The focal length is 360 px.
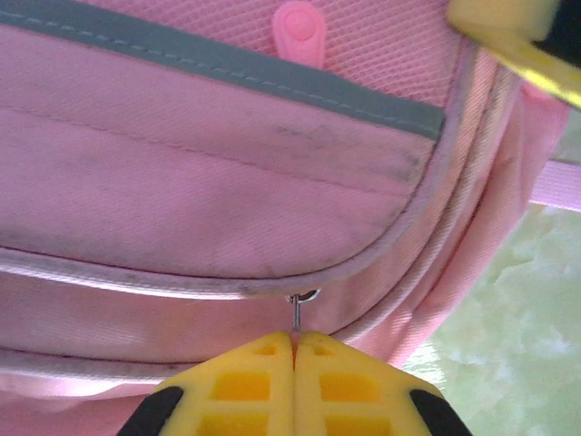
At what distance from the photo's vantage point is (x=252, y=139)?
8.2 centimetres

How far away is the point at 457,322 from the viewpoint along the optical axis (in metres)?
0.20

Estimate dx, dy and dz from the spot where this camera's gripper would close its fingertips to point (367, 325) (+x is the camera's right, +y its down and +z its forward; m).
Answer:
(0.022, 0.002, 0.010)

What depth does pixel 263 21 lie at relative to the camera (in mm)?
95

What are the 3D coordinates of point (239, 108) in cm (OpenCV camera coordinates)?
(-1.3, -2.8, 9.3)

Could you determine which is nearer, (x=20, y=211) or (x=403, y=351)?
(x=20, y=211)

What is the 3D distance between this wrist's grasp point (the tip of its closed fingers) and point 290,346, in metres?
0.01

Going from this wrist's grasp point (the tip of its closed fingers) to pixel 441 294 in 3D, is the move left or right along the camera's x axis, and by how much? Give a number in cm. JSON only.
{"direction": "right", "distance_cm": 5.2}

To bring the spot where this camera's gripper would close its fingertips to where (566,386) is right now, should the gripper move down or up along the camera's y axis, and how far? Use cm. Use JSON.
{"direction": "down", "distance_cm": 6.9}

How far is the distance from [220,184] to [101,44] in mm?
39

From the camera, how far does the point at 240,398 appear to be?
0.236ft

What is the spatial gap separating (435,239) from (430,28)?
58mm

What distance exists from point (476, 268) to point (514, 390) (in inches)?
5.16

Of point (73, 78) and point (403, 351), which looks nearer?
point (73, 78)

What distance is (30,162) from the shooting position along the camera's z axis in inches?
3.01

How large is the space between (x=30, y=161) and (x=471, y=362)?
226mm

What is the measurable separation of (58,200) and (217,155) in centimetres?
3.6

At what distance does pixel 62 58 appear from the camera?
0.08 meters

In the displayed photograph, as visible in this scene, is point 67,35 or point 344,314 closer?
point 67,35

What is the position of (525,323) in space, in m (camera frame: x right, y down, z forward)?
(0.136, 0.061, 0.205)

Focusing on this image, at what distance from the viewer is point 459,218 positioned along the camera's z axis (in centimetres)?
12.2

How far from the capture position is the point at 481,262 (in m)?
0.13

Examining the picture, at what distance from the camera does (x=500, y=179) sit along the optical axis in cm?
12.7

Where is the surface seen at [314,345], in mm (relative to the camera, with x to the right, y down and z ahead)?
(6, 29, 82)

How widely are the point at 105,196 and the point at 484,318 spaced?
20.7 cm
